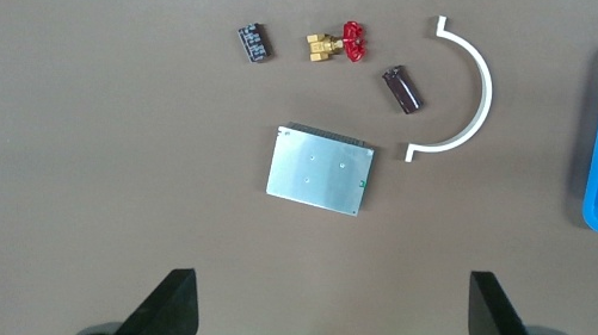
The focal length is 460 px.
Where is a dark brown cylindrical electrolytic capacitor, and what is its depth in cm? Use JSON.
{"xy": [396, 78], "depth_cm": 61.1}
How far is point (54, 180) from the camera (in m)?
0.691
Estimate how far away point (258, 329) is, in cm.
72.3
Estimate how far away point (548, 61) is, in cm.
61.0
